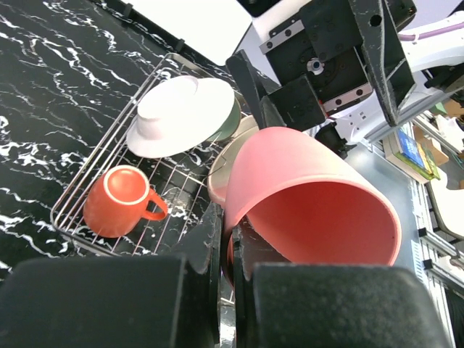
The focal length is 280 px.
I'm about to grab the white plate @ (176, 119). How wide is it?

20.4 centimetres

What's the length of the vector from the orange-red mug @ (119, 196) to the white plate @ (176, 119)?

15.1 centimetres

How far from the camera would you say the orange-red mug @ (119, 196) is?

35.4 centimetres

What depth would a depth sensor at the camera report for the white plate @ (176, 119)?

43.7 centimetres

